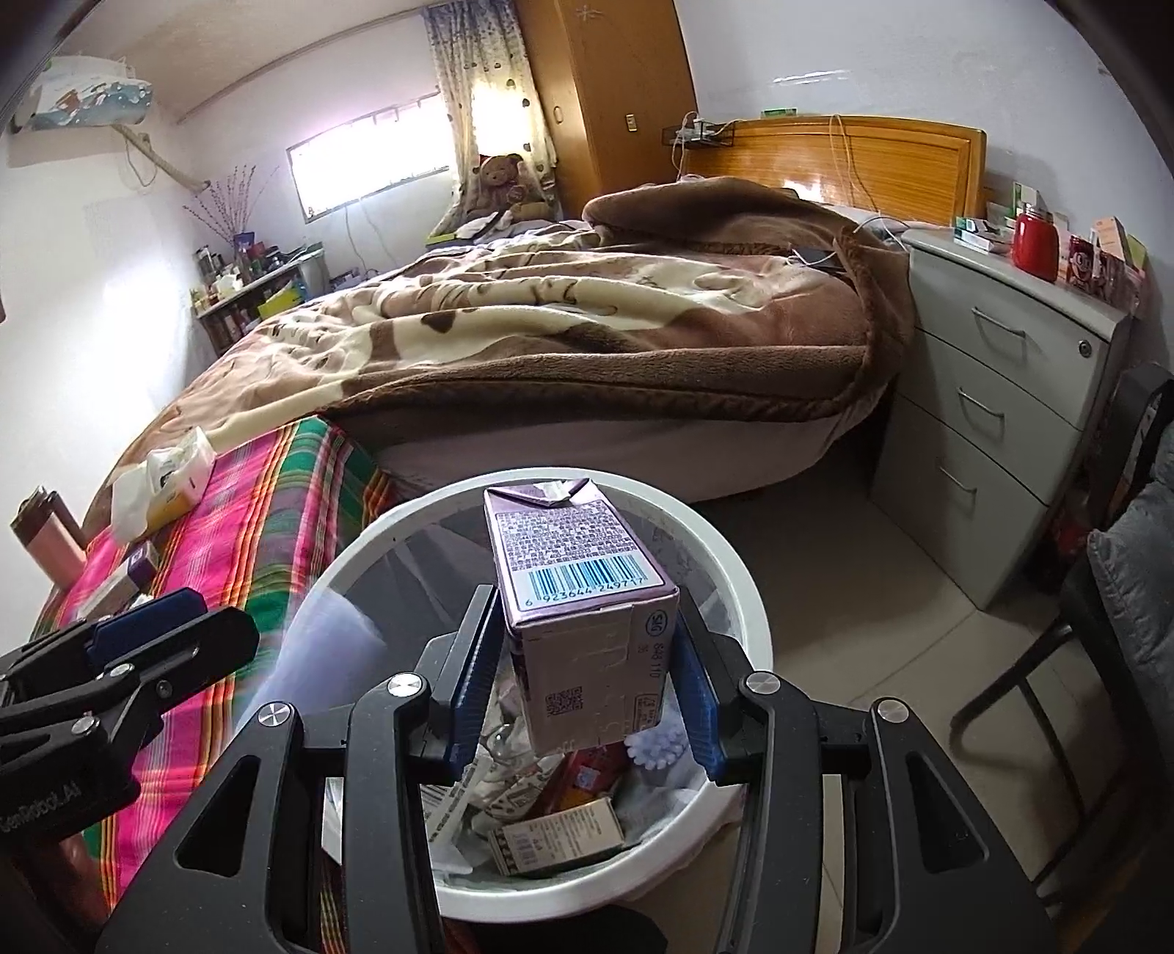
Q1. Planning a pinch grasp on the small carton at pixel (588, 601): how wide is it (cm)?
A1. Approximately 3.7 cm

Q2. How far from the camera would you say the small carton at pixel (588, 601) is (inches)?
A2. Approximately 3.6 in

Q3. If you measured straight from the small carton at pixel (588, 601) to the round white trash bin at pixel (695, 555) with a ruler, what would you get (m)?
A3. Approximately 0.138 m

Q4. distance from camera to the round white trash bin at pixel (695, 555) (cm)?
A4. Approximately 21.8 cm

